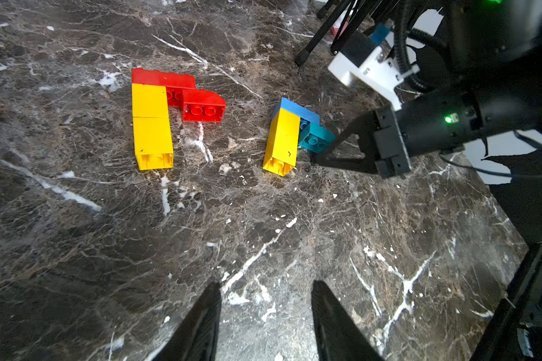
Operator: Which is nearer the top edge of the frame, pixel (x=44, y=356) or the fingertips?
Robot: the fingertips
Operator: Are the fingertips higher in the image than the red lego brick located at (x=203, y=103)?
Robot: no
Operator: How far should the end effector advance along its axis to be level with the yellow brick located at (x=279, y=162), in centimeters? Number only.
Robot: 16.5
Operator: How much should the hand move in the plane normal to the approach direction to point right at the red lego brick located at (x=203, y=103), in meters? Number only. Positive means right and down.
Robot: (-0.068, -0.052)
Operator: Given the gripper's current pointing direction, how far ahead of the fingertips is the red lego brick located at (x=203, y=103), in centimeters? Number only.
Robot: 17.8
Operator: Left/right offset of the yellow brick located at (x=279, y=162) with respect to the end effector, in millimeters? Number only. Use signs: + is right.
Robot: 20
